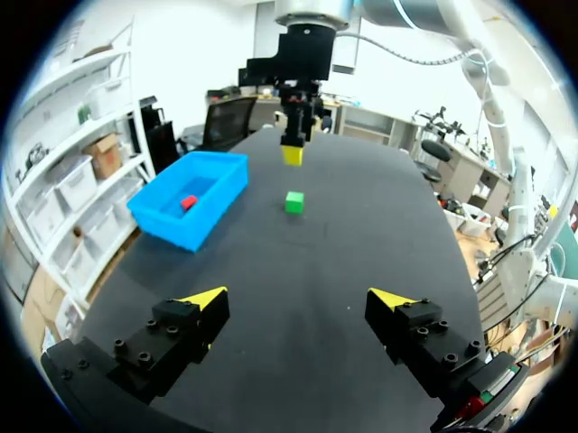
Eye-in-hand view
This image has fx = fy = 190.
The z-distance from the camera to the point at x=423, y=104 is 2112 mm.
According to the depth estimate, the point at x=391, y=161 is 640 mm from the camera.
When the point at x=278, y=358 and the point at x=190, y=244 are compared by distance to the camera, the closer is the point at x=278, y=358.
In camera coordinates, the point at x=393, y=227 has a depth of 356 mm.
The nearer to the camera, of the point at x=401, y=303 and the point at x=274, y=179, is the point at x=401, y=303.
